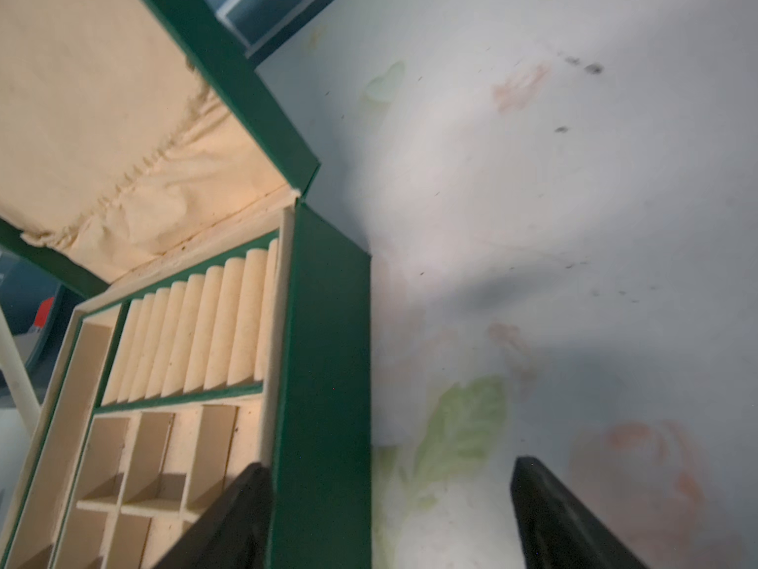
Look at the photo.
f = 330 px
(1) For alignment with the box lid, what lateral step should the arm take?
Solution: 146 mm to the left
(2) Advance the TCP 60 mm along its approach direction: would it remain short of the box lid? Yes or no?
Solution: yes
